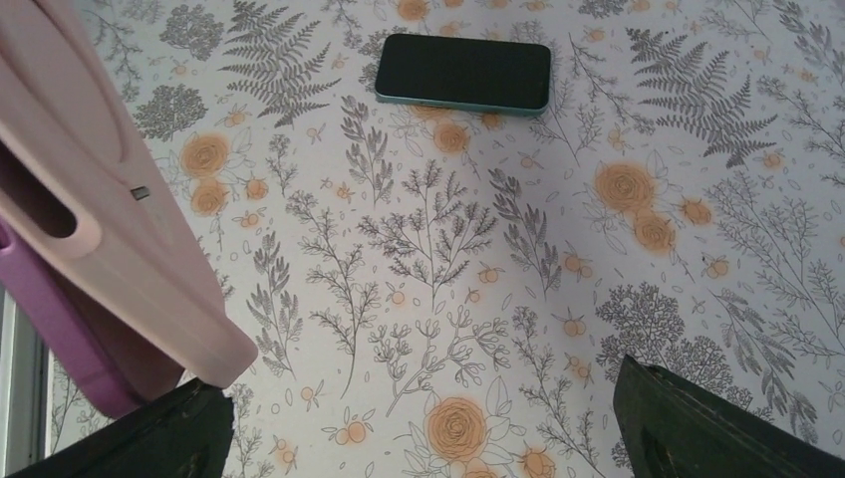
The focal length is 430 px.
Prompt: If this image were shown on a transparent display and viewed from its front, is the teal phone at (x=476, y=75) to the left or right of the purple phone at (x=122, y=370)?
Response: right

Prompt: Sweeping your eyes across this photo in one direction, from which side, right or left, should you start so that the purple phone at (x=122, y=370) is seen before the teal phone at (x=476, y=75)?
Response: left

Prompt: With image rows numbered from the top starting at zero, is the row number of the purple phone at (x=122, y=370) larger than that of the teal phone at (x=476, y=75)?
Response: yes

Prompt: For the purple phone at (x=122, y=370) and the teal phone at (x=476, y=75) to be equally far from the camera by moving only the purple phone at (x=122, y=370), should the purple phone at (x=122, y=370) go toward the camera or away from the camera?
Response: away from the camera

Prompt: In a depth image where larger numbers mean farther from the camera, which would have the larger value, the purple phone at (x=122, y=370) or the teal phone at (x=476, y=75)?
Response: the teal phone

